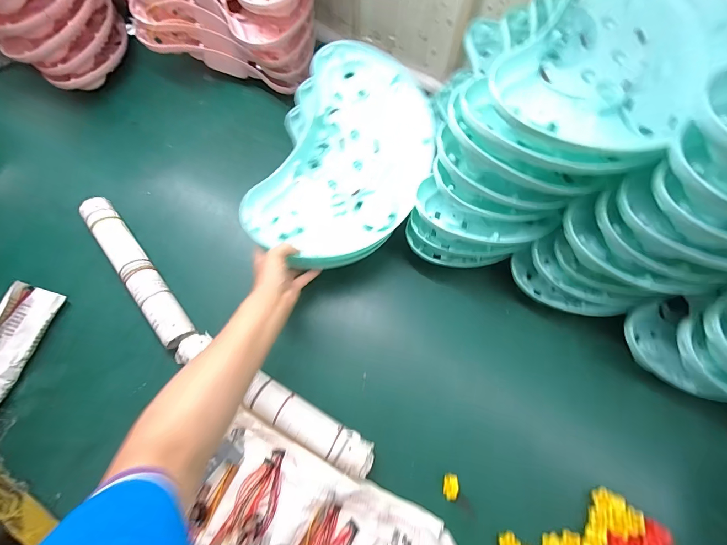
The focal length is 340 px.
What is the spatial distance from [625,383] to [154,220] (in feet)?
2.760

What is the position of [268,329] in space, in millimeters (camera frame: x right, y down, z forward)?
(-116, 69, 415)

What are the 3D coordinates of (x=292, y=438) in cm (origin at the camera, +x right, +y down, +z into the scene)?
(-9.8, 22.9, 46.8)

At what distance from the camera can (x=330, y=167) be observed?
0.524 meters

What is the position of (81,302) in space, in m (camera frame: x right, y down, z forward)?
(-0.480, 0.050, 0.579)

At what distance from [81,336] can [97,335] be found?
2.8cm

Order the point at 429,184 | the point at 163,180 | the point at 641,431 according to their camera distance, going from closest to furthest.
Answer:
the point at 429,184 → the point at 641,431 → the point at 163,180

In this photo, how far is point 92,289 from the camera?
0.582 metres

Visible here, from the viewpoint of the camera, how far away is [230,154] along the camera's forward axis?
2.181ft

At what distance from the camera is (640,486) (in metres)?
0.501

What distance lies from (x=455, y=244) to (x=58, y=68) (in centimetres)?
80.8

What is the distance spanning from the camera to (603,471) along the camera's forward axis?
509 mm

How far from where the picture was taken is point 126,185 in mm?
642

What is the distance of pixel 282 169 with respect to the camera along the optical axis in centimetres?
49.7

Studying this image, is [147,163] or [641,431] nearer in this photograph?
[641,431]

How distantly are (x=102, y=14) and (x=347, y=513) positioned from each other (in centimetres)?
100.1

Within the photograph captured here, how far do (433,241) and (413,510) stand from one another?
374 millimetres

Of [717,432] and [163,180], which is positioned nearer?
[717,432]

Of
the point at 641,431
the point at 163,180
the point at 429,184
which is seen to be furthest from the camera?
the point at 163,180

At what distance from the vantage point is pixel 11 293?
20.84 inches

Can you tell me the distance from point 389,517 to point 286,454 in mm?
159

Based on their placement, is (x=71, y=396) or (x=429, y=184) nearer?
(x=429, y=184)

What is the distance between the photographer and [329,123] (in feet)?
1.761
